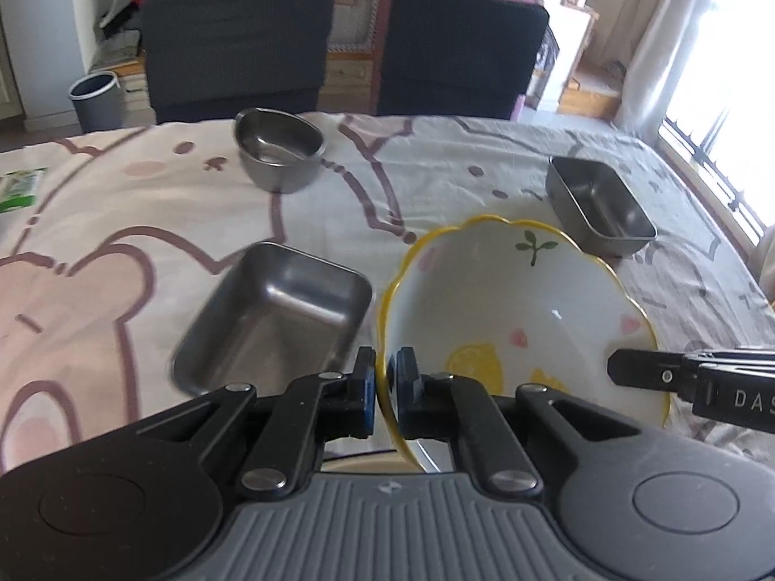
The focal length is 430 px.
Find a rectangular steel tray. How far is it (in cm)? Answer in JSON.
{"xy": [284, 316], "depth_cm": 32.2}
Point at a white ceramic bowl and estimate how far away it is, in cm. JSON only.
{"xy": [495, 300], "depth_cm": 20.6}
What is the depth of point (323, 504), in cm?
5.5
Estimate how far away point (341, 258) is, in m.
0.37
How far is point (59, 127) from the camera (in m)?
1.57
